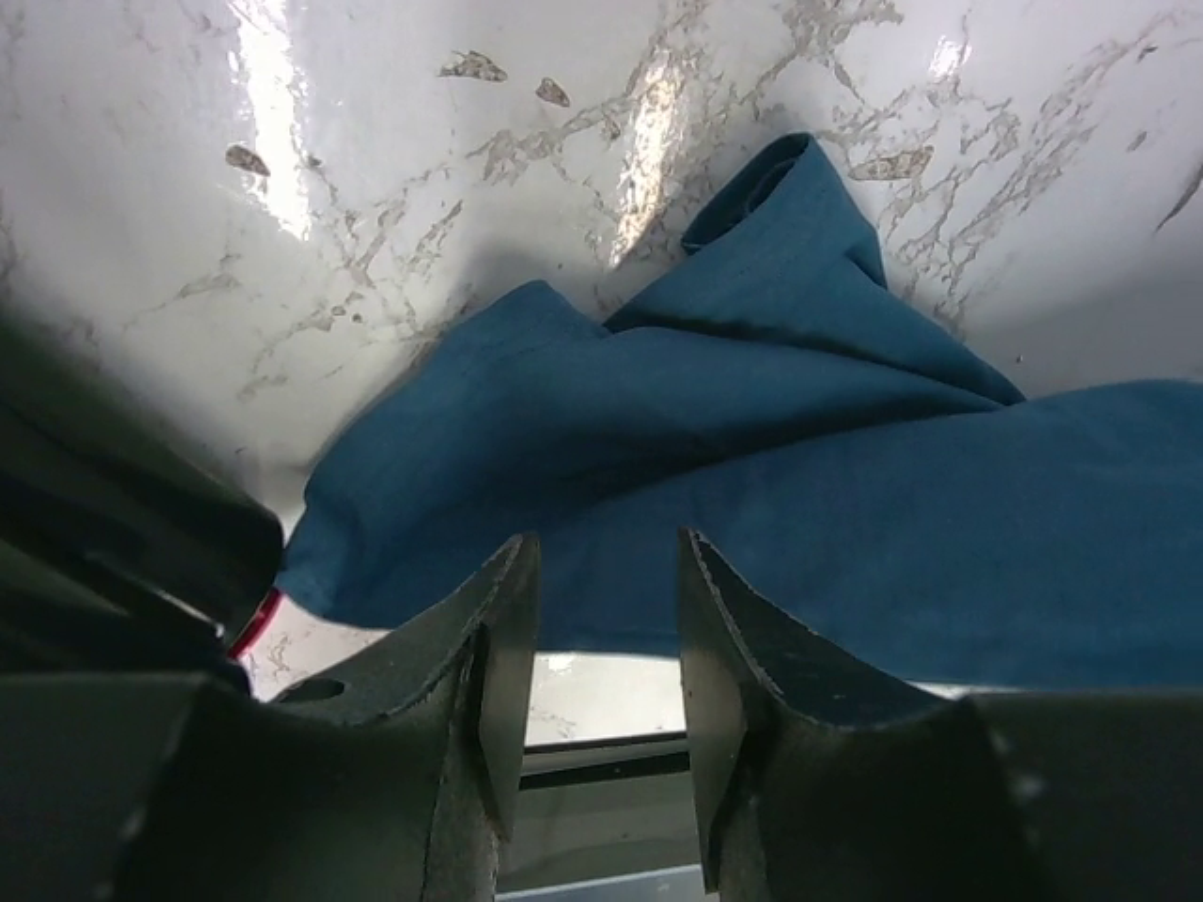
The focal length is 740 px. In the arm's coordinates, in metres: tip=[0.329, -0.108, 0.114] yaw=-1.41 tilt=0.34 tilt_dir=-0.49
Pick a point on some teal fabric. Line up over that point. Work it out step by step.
Teal fabric: pixel (967, 478)
Spot straight below the gripper: (546, 355)
Offset right in the picture ~ 0.120 m
Offset up in the picture ~ -0.033 m
Picture right, in the arm's axes = (cos(yaw), sin(yaw)) = (cos(-1.41), sin(-1.41)) = (0.160, -0.987)
Picture up, in the arm's axes = (-sin(yaw), cos(yaw)) = (0.987, 0.160)
Move = offset right * picture right + offset up * picture up = 0.120 * (0.160, -0.987) + (-0.033) * (0.987, 0.160) = (-0.013, -0.124) m
Target = tip + move = (0.329, -0.108) + (-0.013, -0.124) = (0.316, -0.232) m
Distance to move = sqrt((-0.013)**2 + (-0.124)**2) = 0.125 m
Lined up before the move (within 0.02 m)? 0.125 >= 0.02, so no
